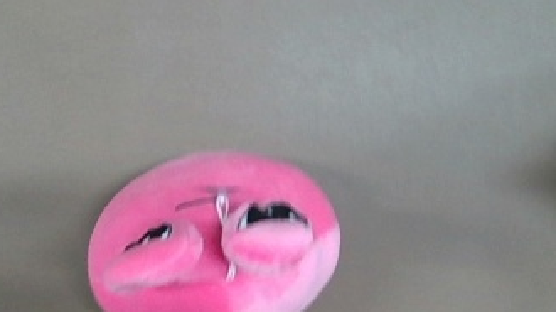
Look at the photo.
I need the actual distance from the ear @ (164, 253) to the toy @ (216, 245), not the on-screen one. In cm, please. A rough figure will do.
5

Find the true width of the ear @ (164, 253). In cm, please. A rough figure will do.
3

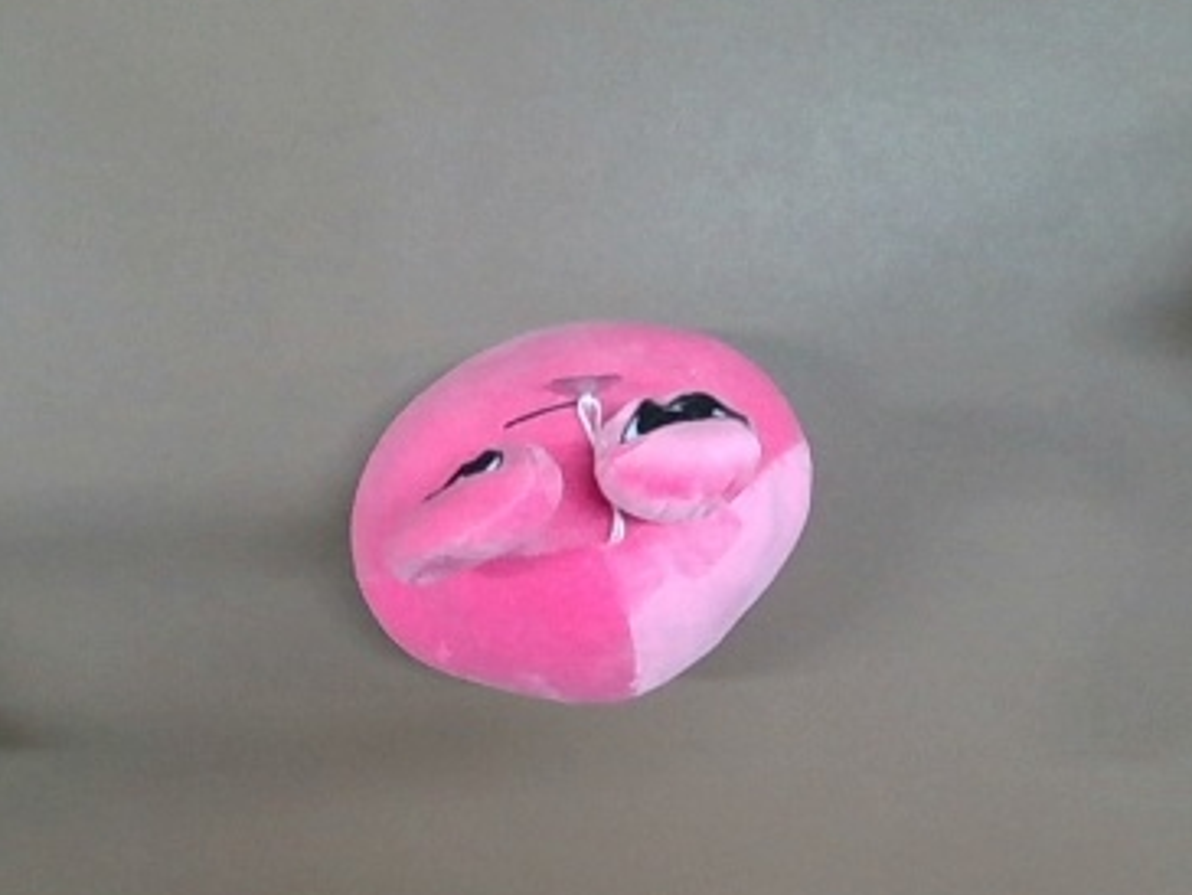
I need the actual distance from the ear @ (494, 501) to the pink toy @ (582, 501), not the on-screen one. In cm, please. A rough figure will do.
4

